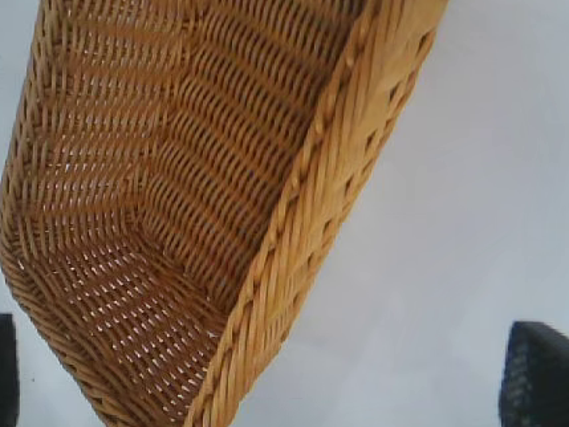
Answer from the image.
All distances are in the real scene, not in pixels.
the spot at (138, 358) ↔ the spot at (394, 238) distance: 144 mm.
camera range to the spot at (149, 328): 362 mm.
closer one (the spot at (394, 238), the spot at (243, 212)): The spot at (394, 238).
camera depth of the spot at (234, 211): 363 mm.
